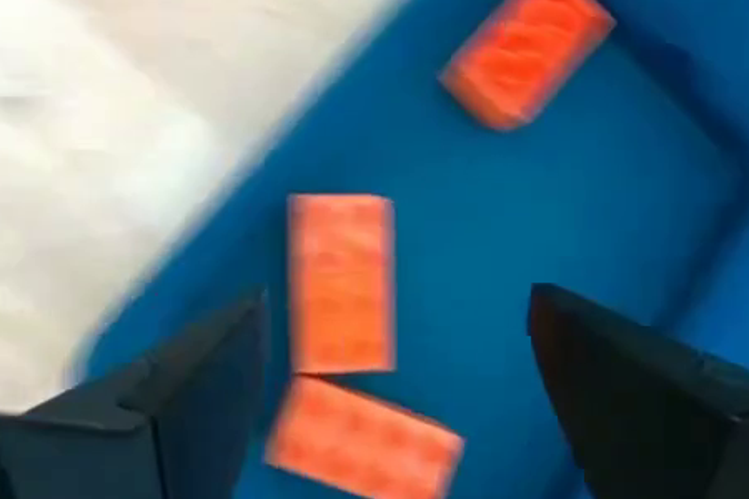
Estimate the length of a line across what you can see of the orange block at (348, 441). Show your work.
Physical size ~ 6.5 cm
Edge pixels: (280, 417), (450, 477)
Size in the image = sqrt((450 - 280)**2 + (477 - 417)**2) = 180 px
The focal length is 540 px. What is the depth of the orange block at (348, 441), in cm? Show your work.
Distance = focal length * physical size / size in the image = 540 * 6.5 / 180 = 19.5 cm
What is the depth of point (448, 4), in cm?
23.3
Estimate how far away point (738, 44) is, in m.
0.21
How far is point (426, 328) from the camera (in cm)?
21.5
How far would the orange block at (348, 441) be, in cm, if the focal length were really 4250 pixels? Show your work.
Distance = focal length * physical size / size in the image = 4250 * 6.5 / 180 = 153.5 cm
